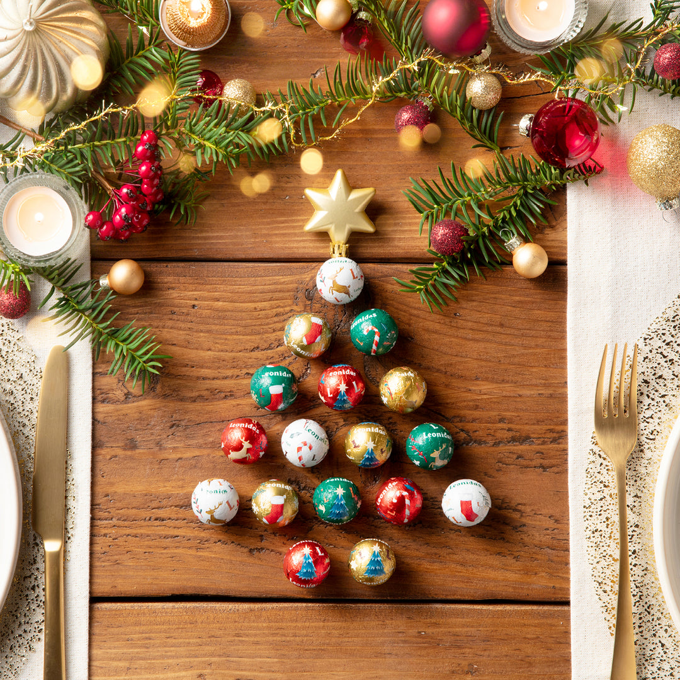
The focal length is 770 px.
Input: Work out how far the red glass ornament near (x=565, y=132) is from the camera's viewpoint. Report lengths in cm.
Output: 40.8 centimeters.
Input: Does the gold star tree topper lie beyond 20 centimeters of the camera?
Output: Yes.
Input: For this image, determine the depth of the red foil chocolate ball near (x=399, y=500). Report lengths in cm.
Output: 41.8 centimeters.
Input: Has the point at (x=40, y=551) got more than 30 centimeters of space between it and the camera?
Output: Yes.
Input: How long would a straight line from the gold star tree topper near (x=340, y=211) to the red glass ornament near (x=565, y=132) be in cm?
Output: 12.8 centimeters.
